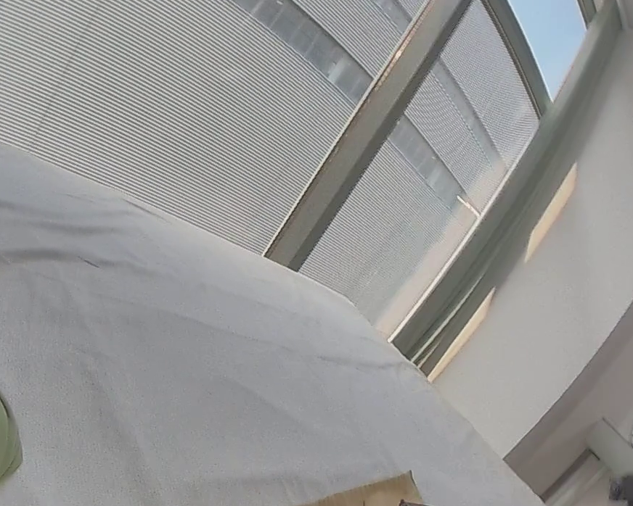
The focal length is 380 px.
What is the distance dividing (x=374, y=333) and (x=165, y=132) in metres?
1.02

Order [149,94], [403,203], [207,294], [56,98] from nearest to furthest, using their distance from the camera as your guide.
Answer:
[207,294] → [56,98] → [149,94] → [403,203]

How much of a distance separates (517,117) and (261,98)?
59.99 inches

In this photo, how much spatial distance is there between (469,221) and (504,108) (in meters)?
0.63

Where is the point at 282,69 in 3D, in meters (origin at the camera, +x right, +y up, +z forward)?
(-0.094, 0.656, 1.308)

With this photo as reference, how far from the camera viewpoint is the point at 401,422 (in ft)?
2.37

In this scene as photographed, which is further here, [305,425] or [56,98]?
[56,98]

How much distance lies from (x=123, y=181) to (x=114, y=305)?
828 mm

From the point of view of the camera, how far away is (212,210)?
1358 mm

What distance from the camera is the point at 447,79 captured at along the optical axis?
165.2 cm

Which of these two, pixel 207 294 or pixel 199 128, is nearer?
pixel 207 294

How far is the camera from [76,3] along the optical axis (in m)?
0.83

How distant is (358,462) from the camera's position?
0.47 metres

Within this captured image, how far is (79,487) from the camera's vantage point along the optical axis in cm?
18.6

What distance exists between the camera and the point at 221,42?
114.0cm

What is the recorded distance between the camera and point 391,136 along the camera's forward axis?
160.0 cm

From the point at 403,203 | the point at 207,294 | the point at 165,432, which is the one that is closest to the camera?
the point at 165,432

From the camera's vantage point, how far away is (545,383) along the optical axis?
1.77 m

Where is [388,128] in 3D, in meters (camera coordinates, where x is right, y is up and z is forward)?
(0.292, 0.493, 1.525)

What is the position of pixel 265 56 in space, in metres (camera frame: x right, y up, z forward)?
(-0.146, 0.681, 1.253)

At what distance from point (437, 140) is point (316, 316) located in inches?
44.05

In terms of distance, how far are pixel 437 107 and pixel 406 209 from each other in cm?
47.9

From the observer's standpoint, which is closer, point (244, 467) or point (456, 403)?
point (244, 467)
